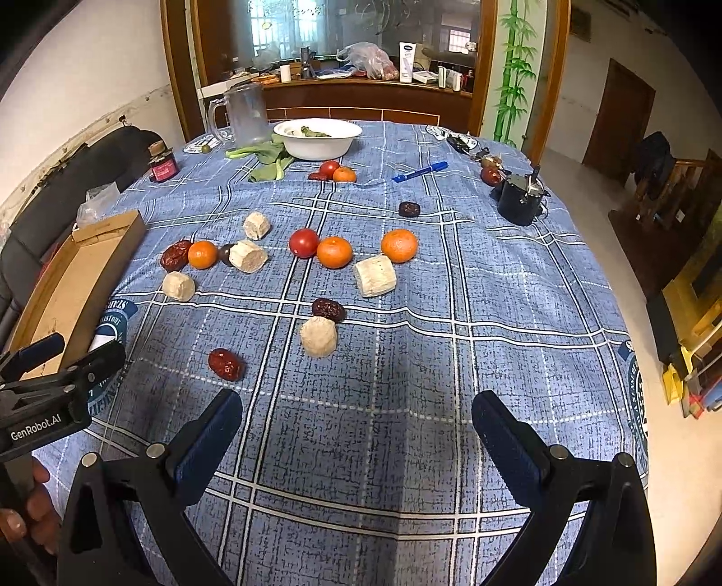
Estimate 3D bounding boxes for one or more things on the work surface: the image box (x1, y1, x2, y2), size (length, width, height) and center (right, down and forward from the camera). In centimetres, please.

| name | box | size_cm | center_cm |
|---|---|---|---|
| red date | [208, 348, 245, 382] | [2.9, 2.0, 1.5] | [-10.3, 5.5, 19.0] |

